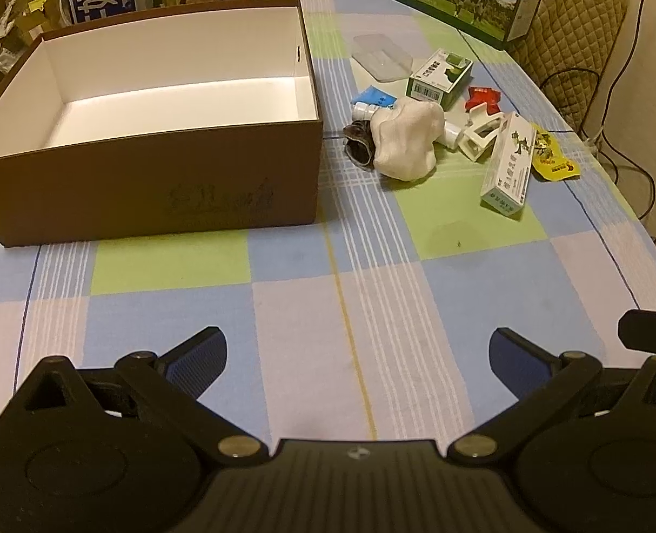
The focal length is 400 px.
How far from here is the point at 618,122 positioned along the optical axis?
0.805m

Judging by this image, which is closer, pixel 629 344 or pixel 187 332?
pixel 629 344

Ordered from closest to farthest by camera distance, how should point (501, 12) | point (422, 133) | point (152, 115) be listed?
point (422, 133)
point (152, 115)
point (501, 12)

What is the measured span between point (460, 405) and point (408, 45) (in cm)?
54.0

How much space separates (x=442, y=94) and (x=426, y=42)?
0.197m

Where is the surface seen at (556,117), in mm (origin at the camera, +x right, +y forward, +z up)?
(331, 488, 212)

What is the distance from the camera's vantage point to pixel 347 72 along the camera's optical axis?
503 millimetres

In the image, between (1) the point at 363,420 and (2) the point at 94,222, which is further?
(2) the point at 94,222

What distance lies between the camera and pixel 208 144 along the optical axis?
26.8cm

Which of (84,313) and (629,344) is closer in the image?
(629,344)

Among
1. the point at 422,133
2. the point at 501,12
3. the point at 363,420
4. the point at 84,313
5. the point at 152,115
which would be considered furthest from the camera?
the point at 501,12

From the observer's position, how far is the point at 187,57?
43.2cm

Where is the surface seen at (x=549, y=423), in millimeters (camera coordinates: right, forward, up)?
(42, 65, -32)

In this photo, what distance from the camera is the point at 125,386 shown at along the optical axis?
8.2cm

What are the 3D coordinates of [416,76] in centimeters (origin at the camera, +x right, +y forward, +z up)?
(11.0, 45.9, 23.8)

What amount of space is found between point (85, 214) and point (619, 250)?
54.2cm

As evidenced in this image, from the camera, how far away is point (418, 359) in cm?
29.7

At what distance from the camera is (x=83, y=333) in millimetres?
288

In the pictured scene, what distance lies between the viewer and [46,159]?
24.6cm

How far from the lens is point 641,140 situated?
2.440 feet

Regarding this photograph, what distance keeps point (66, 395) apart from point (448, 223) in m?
0.353

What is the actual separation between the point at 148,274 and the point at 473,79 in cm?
50.7

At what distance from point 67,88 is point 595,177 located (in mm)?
715
